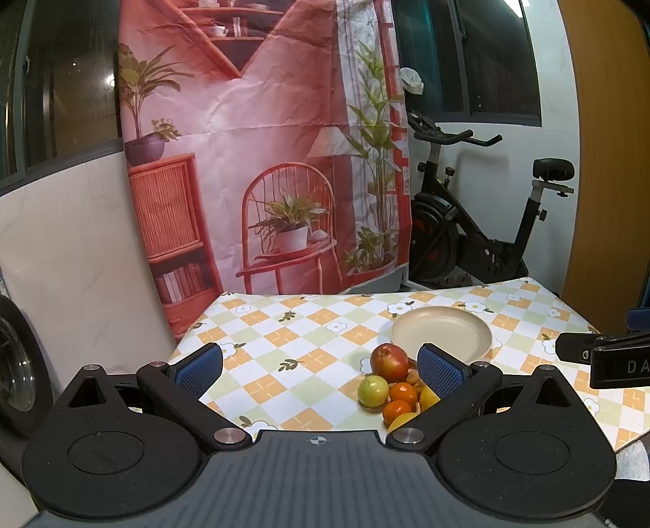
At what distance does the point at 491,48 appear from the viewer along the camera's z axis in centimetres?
114.8

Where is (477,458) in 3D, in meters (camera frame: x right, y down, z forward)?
(0.033, 0.038, 0.048)

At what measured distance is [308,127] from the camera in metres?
1.04

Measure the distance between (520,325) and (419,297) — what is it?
10.24 inches

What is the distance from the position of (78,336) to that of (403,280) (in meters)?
1.67

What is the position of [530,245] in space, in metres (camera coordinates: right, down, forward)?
(1.152, -0.160, 1.351)

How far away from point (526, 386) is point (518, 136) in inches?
65.64

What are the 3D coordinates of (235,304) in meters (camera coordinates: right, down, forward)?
(-0.215, 0.074, 0.766)

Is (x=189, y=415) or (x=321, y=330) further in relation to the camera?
(x=321, y=330)

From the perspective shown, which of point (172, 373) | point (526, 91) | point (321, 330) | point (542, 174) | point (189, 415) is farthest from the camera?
point (526, 91)

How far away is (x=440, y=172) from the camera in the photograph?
4.760 feet

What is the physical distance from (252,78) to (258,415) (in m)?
0.99

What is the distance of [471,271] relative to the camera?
1451 mm

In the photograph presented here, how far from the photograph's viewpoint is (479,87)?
1342 mm

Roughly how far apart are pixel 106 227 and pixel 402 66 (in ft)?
6.90

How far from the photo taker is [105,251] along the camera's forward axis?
97.0cm

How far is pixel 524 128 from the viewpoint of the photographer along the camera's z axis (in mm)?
1151

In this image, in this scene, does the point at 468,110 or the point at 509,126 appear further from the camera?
the point at 468,110

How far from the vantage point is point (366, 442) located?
0.06 metres

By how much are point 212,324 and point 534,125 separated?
1690mm

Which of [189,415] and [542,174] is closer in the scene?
[189,415]

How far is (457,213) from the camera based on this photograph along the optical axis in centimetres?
140.5

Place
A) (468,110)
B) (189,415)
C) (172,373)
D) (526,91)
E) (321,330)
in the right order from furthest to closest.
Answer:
(468,110) > (526,91) > (321,330) > (172,373) > (189,415)
